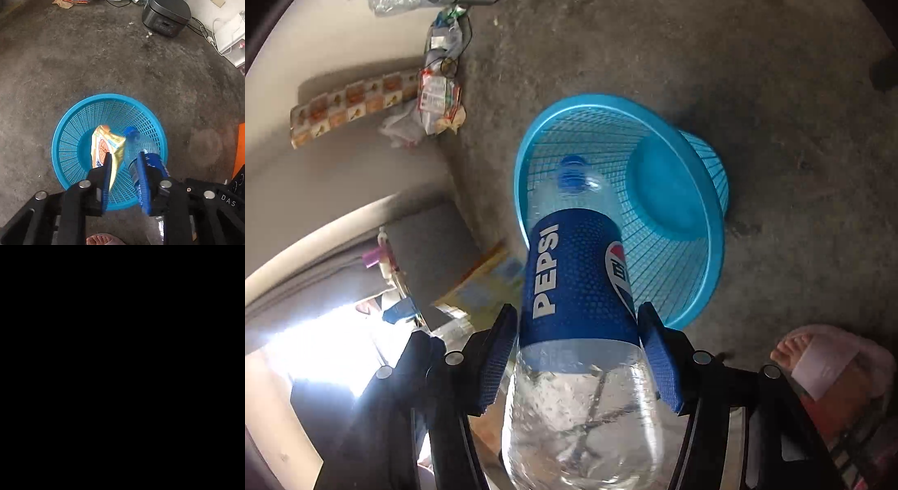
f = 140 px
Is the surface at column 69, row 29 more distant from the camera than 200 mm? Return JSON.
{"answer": true}

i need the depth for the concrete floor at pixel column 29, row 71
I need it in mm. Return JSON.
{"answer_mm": 470}

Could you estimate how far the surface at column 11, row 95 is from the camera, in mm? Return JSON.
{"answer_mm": 434}

